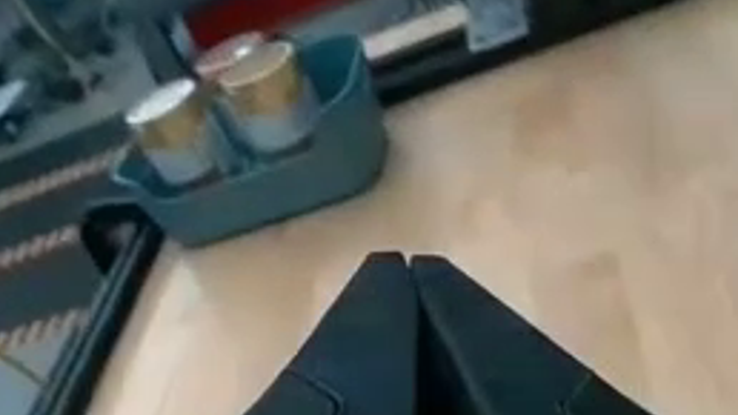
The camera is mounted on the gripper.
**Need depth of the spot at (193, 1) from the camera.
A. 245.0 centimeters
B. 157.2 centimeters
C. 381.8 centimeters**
A

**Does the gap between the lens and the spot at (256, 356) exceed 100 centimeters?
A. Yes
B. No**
B

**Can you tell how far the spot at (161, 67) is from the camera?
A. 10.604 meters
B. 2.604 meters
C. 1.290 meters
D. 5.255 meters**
B

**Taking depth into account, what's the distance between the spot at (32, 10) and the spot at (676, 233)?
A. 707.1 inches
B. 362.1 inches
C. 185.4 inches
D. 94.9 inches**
C

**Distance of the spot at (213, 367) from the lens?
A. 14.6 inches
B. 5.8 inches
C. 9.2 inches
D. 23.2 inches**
D

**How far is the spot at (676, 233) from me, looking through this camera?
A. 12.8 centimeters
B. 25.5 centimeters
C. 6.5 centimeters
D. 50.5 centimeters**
D

